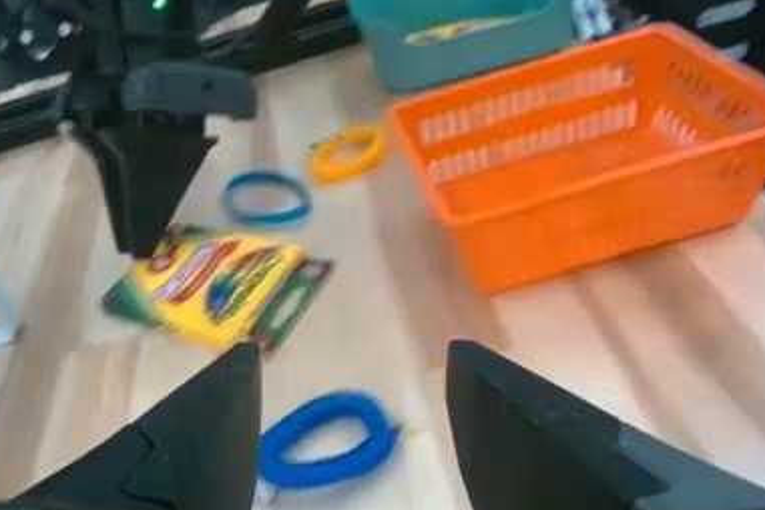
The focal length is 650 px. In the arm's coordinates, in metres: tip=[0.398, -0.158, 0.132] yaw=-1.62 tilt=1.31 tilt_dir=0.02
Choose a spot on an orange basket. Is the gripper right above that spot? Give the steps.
Orange basket: pixel (599, 153)
Going straight down, the gripper lands: below the image
Offset right in the image ≈ 0.129 m
Offset up in the image ≈ 0.248 m
Image right, in the arm's axes = (cos(yaw), sin(yaw)) = (cos(-1.62), sin(-1.62)) = (-0.049, -0.999)
Image up, in the arm's axes = (-sin(yaw), cos(yaw)) = (0.999, -0.049)
Move = offset right * image right + offset up * image up = 0.129 * (-0.049, -0.999) + 0.248 * (0.999, -0.049) = (0.241, -0.141) m
Target = tip + move = (0.398, -0.158) + (0.241, -0.141) = (0.639, -0.299) m
Length of the move = sqrt(0.241^2 + (-0.141)^2) = 0.279 m
Lined up (within 0.02 m)? 0.279 >= 0.02, so no
